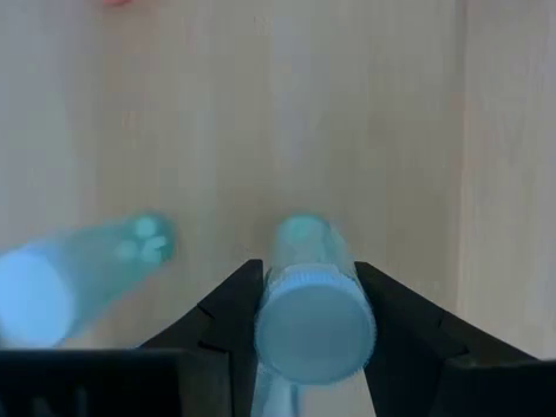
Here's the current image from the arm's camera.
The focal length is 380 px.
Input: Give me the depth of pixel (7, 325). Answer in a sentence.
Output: Pixel (7, 325) sits 97 millimetres from the camera.
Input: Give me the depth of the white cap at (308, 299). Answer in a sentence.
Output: The white cap at (308, 299) sits 77 millimetres from the camera.
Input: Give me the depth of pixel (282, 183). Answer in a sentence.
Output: Pixel (282, 183) sits 140 millimetres from the camera.
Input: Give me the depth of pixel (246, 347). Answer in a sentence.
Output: Pixel (246, 347) sits 72 millimetres from the camera.
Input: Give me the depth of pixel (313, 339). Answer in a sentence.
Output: Pixel (313, 339) sits 78 millimetres from the camera.
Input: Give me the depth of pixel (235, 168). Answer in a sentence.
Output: Pixel (235, 168) sits 142 millimetres from the camera.
